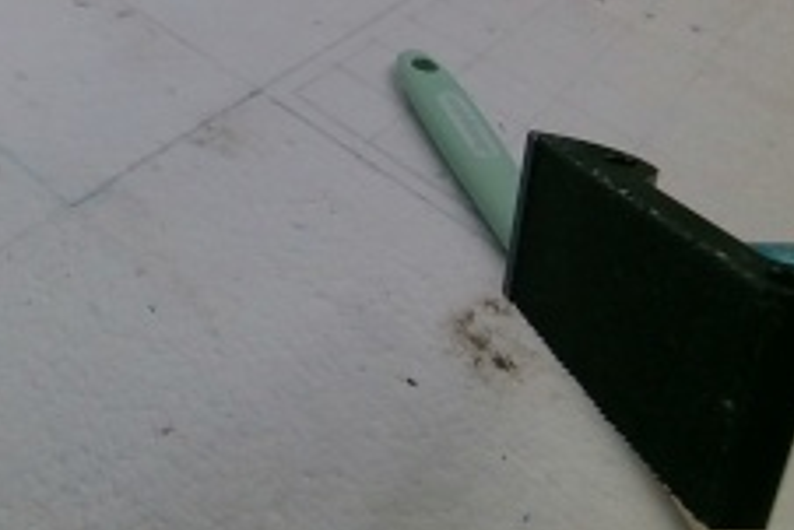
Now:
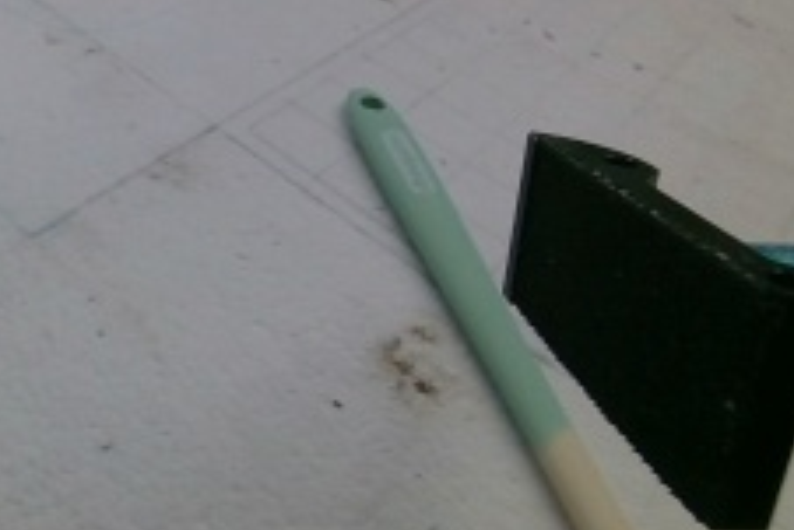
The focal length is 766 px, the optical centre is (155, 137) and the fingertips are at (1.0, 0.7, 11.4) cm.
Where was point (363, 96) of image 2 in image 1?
[414, 57]
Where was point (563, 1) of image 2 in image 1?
out of view
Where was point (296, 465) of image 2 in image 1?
[373, 447]
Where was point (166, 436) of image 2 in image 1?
[230, 418]
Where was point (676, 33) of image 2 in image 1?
out of view
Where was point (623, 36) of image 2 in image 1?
out of view
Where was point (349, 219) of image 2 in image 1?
[408, 186]
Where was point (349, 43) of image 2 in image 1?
[393, 5]
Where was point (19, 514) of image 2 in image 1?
[75, 504]
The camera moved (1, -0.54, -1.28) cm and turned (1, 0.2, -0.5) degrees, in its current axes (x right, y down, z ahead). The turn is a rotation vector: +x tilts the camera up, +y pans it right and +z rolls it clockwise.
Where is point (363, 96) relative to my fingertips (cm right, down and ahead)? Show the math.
In image 1: (414, 57)
Lens distortion: small
Without the rotation = (414, 57) rotated by (-1, -0.2, 0.5) degrees = (411, 73)
Disparity in x = 411 - 363 = 48 px
Pixels from centre = 411 - 155 = 256 px
Depth = (focal length · move right - pixels from centre · move ahead) / disparity = (766 · 1 - 256 · (-1.28)) / 48 = (766 - (-327.68)) / 48 = 1093.68 / 48 = 22.8 cm
Right of the camera = (x - centre x) · depth / focal length = (363 - 155) · 22.8 / 766 = 6.2 cm
Down from the camera = (y - centre y) · depth / focal length = (96 - 137) · 22.8 / 766 = -1.2 cm
From the fingertips = (right, down, depth) - fingertips = (6.2, -1.2, 22.8) - (1.0, 0.7, 11.4) = (5.2, -1.9, 11.4) cm
If I closed now, would that point be between the fingertips? no
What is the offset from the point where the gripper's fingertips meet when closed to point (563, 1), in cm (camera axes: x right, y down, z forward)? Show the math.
In image 1: out of view, so can't triangulate
Estimated depth ≈ 29.5 cm
Right of the camera ≈ 15.9 cm
Down from the camera ≈ -5.3 cm
From the fingertips = (right, down, depth) - fingertips = (15.9, -5.3, 29.5) - (1.0, 0.7, 11.4) = (14.9, -6.0, 18.1) cm
If I closed now, would that point be between the fingertips? no
